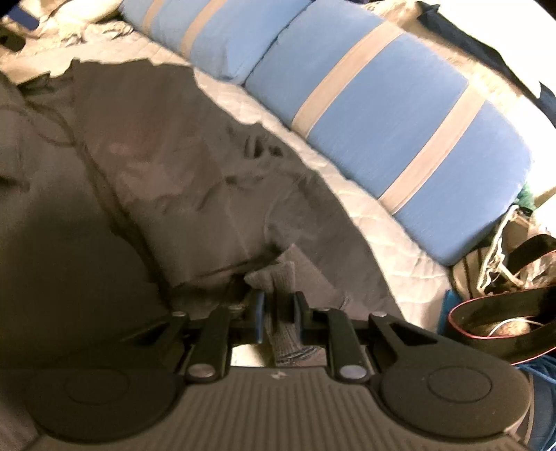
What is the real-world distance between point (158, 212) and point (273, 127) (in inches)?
13.34

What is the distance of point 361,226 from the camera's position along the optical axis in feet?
1.156

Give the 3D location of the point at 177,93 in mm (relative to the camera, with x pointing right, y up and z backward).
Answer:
(-139, 199, -309)

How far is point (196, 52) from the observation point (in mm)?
494

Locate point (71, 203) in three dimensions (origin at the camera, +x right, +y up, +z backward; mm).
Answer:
(-167, 26, -162)

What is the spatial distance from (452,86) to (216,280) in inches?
19.54

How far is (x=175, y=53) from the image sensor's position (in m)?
0.529

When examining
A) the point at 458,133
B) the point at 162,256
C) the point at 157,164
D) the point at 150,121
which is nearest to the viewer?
the point at 162,256

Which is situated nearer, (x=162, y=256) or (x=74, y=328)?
(x=74, y=328)

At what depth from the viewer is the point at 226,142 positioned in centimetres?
30.3

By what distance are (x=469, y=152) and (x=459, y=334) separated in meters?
0.304

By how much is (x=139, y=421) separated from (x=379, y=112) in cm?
48.3

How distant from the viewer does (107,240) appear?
16.8cm

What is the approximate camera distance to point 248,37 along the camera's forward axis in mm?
447

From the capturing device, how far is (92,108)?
227mm

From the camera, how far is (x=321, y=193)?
33.9 centimetres

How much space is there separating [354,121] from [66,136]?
435mm

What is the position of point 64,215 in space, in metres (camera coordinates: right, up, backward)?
(-0.165, 0.015, -0.152)

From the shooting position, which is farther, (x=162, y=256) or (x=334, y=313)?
(x=162, y=256)

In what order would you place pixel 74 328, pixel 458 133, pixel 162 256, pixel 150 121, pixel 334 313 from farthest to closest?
pixel 458 133 > pixel 150 121 > pixel 162 256 > pixel 74 328 > pixel 334 313

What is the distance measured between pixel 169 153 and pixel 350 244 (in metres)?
0.230

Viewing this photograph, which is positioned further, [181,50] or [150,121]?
[181,50]

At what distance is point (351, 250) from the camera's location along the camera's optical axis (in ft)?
1.001
